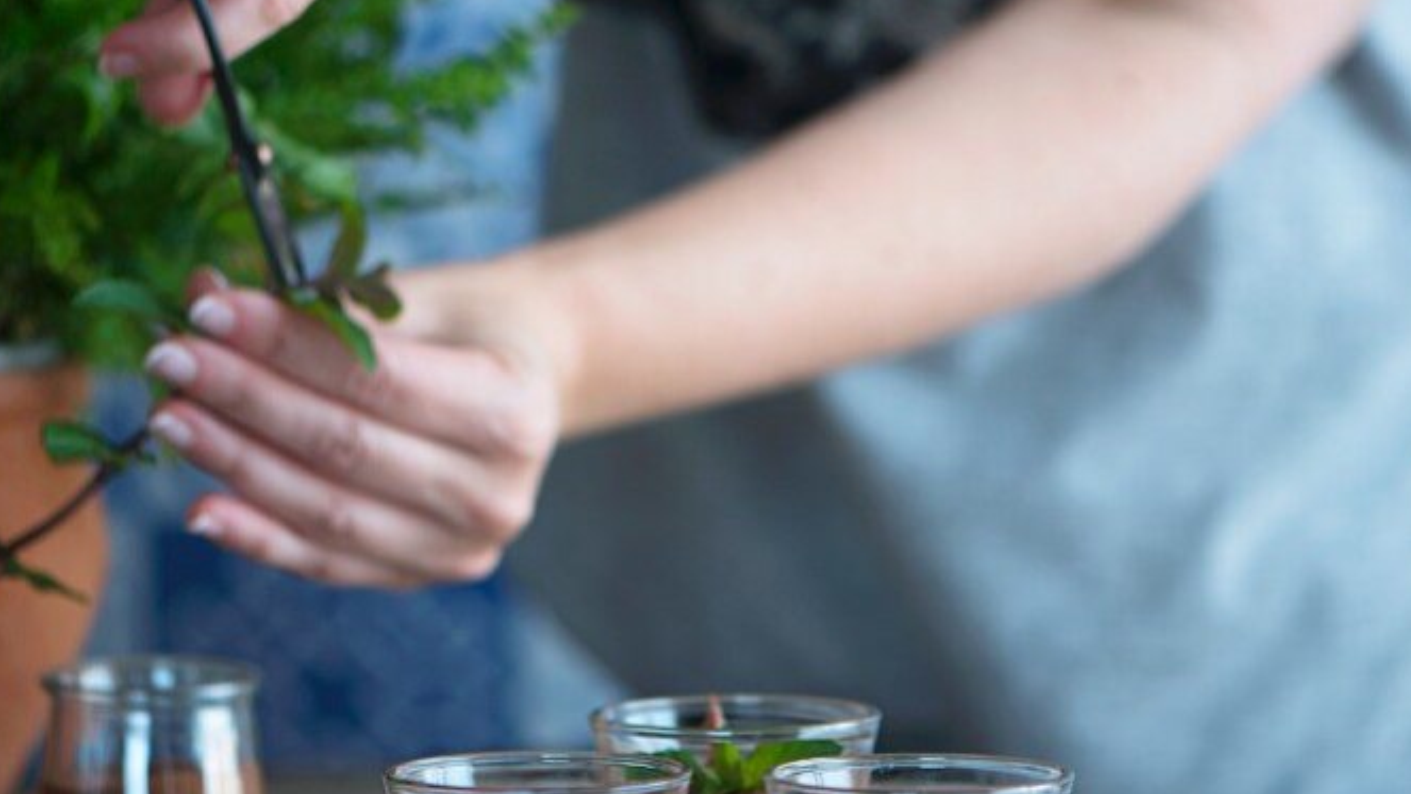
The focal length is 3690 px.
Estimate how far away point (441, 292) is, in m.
1.020
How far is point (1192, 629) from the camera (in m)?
1.246
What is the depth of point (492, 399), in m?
0.994
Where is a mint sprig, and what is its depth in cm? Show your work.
Pixel: (739, 765)
Edge pixels: (688, 775), (837, 743)
Size in pixels = sqrt((837 - 688)**2 + (775 - 743)**2) = 152 px
Real size ~ 3.6 cm
Distance = focal length * real size / size in pixels = 3690 * 3.6 / 152 = 87.4 cm
